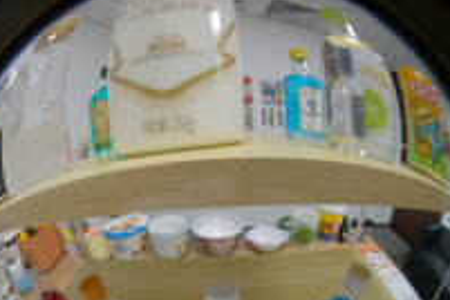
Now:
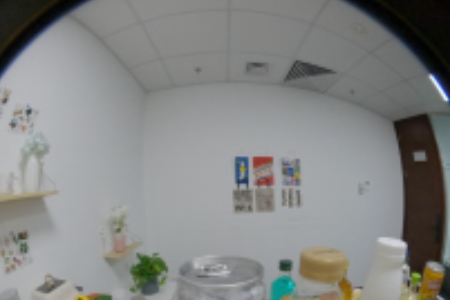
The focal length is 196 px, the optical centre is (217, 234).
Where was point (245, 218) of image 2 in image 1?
hidden
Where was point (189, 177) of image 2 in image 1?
hidden
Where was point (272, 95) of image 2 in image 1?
[251, 25]
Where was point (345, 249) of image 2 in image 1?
hidden
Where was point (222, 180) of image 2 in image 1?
hidden
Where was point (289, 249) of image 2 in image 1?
hidden
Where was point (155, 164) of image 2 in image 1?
hidden
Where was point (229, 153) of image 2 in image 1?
hidden
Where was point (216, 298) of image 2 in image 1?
moved
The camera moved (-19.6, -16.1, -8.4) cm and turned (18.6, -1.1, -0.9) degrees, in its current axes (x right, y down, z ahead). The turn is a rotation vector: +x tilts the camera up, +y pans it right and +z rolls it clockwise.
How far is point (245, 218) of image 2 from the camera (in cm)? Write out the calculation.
In image 1: hidden, so can't triangulate
Depth by eye ≈ 193.5 cm
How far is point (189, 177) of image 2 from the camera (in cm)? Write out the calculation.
In image 1: hidden, so can't triangulate
Depth by eye ≈ 187.6 cm
